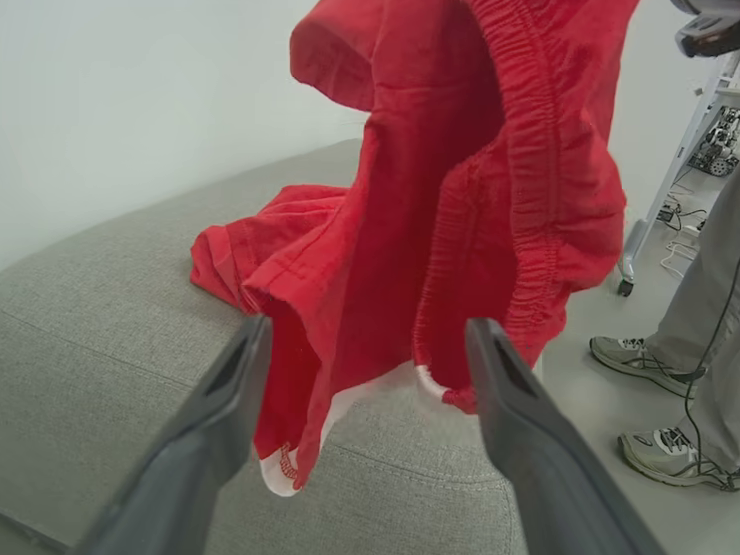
> Please identify which of pixel (77, 394) and pixel (141, 167) is nearest the camera.
a: pixel (77, 394)
b: pixel (141, 167)
a
> Camera distance of pixel (531, 428)?
a: 9.6 centimeters
b: 6.2 centimeters
a
> Pixel (77, 394) from pixel (531, 428), distance?
a: 39.8 centimeters
b: 20.1 centimeters
c: 5.1 centimeters
d: 10.2 centimeters
a
